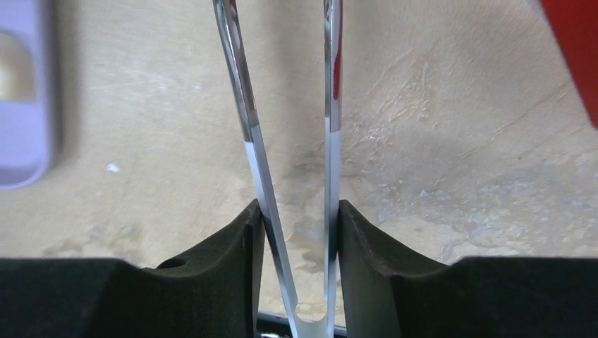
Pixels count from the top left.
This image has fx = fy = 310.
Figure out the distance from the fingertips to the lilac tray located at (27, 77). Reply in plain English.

Around 13.7 cm to the lilac tray.

